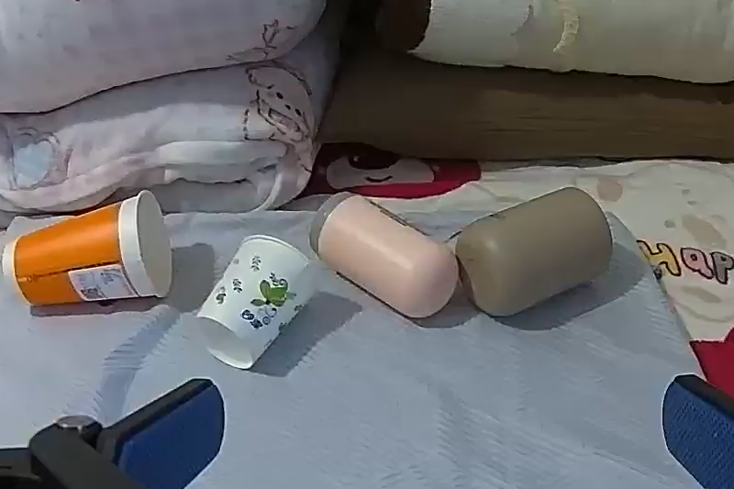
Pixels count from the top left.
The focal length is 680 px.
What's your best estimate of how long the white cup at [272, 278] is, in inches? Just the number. 3.8
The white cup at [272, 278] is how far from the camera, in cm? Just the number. 46.6
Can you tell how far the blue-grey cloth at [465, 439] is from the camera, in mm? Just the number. 424
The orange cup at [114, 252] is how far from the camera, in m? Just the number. 0.477
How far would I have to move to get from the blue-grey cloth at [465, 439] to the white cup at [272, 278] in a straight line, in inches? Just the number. 6.8
